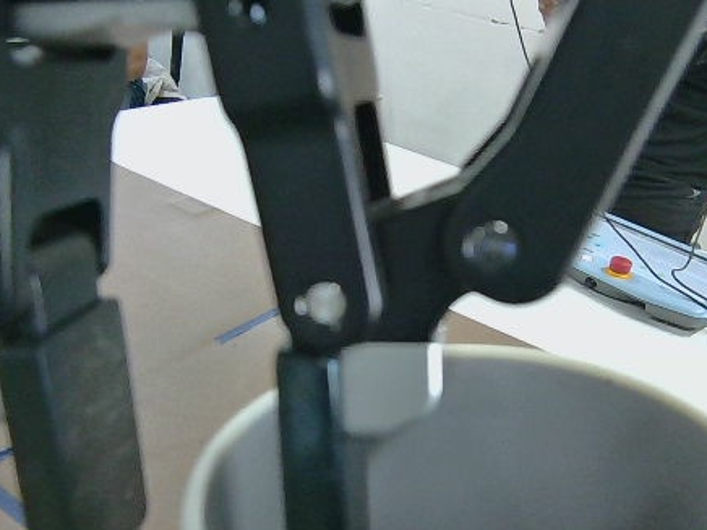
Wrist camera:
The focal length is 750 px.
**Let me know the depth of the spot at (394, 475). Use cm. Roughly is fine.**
17cm

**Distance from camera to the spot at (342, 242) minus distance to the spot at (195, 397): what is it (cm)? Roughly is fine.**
-44cm

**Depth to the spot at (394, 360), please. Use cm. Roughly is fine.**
11cm

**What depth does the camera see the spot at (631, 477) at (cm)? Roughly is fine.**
16cm

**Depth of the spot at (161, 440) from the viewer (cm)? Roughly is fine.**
49cm

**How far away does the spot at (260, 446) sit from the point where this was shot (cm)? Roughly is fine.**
14cm

